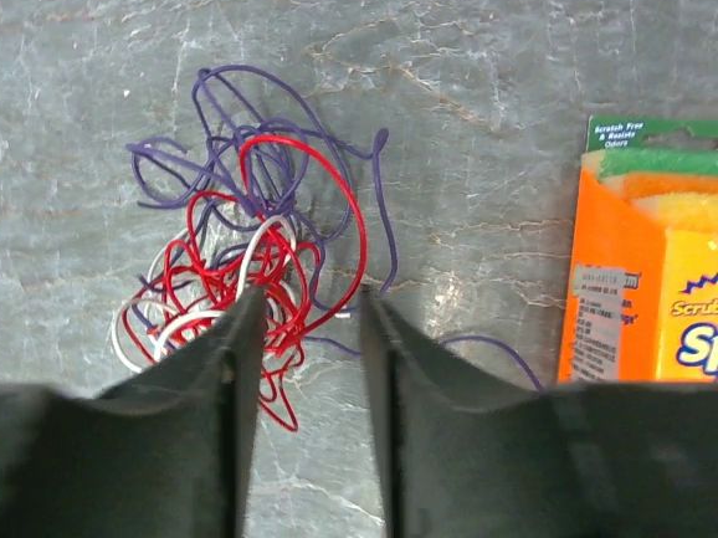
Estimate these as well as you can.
Taking rightward in the camera view as positive, is the sideways position of the sponge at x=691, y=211 minus that of the gripper positive or negative?
=> positive
After a vertical cut through the gripper's center, which piece, left or right, should I keep to hold on to the sponge?
=> right
